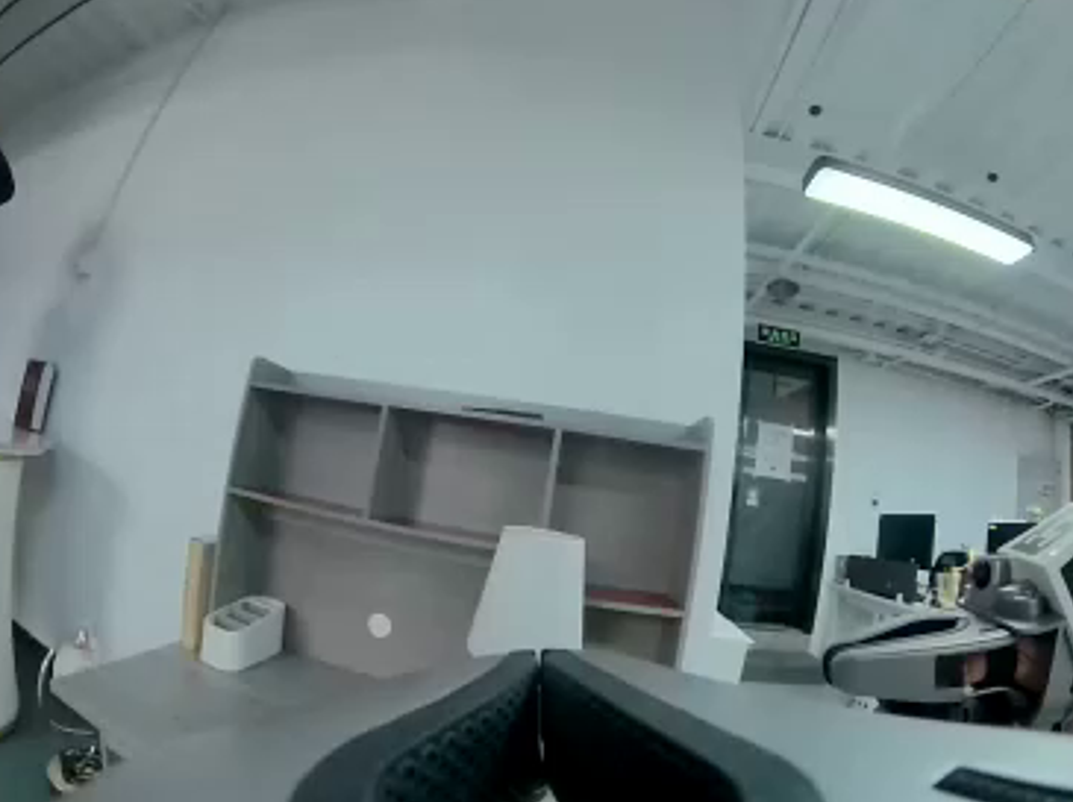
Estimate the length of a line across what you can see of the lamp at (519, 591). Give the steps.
Actual size ≈ 13.7 cm
Endpoints: (483, 591), (583, 591)
Apparent size = 583 - 483 = 100 px
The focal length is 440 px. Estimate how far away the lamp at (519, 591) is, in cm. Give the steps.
Depth = focal length · actual size / apparent size = 440 · 13.7 / 100 = 60.3 cm
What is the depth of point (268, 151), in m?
1.06
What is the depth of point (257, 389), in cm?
83.0
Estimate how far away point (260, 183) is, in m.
1.04
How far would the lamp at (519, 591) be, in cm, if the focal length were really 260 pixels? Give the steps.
Depth = focal length · actual size / apparent size = 260 · 13.7 / 100 = 35.6 cm
